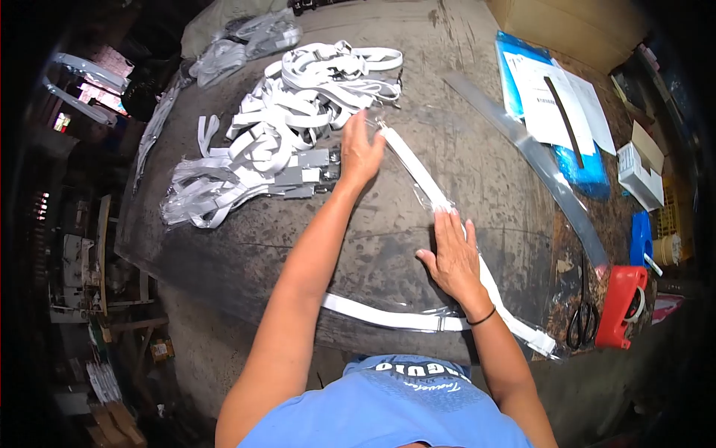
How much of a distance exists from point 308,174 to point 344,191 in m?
0.134

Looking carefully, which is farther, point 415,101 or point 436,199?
point 415,101

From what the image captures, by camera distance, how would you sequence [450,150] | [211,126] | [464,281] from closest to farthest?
[464,281] < [450,150] < [211,126]

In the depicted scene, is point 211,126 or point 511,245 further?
point 211,126

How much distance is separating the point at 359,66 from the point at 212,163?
0.458 m

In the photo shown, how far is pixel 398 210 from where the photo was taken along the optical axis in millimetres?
452

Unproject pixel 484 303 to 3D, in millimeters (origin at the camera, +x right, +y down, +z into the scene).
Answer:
(207, 125, 328)

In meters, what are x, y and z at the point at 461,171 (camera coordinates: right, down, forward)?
(0.210, -0.118, 0.435)

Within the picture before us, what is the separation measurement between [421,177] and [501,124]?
0.248 m

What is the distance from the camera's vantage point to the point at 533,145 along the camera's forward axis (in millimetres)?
386

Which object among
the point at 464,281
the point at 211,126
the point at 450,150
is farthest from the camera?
the point at 211,126

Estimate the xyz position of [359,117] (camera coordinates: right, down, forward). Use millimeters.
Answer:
(-2, -219, 414)

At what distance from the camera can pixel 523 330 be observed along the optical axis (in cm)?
34.1

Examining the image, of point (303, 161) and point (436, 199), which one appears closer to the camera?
point (436, 199)

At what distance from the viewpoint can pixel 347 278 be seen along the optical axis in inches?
17.82

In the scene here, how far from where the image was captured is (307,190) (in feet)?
1.620

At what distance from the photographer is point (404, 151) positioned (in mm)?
453

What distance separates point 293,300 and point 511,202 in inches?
17.66

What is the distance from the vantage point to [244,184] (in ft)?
1.612

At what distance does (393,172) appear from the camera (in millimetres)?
468

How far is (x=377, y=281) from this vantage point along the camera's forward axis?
44.0 centimetres

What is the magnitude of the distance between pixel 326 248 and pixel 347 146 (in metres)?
0.195

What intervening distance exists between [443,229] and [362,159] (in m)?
0.190
